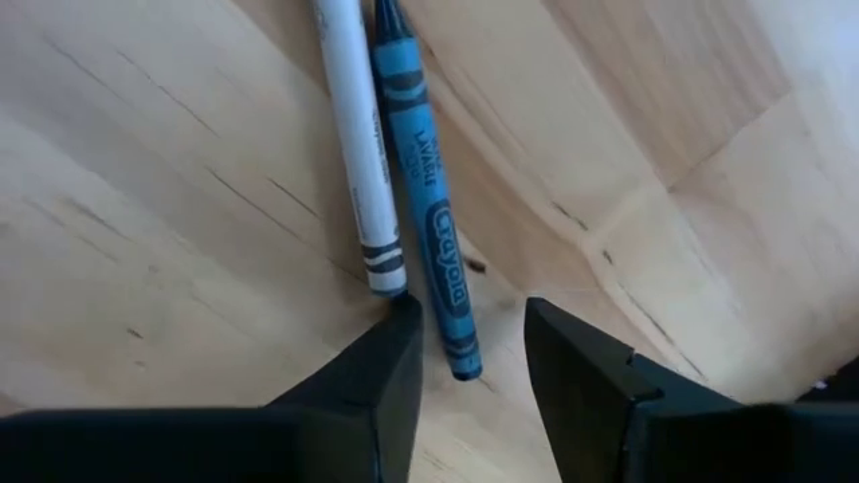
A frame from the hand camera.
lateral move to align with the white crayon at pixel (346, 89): 2.8 cm left.
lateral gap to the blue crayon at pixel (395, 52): 1.8 cm left.
